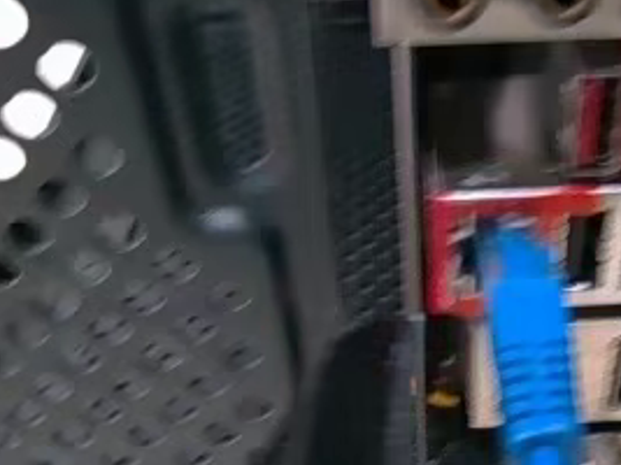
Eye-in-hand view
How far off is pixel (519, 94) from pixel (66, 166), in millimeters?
~53 mm.
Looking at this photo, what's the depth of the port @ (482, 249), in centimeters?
~11.2 cm.
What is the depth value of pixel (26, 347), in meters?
~0.128 m.
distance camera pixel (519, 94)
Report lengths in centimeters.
~10.4 cm.
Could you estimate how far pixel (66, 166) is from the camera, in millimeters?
~110 mm.
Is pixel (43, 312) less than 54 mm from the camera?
No.
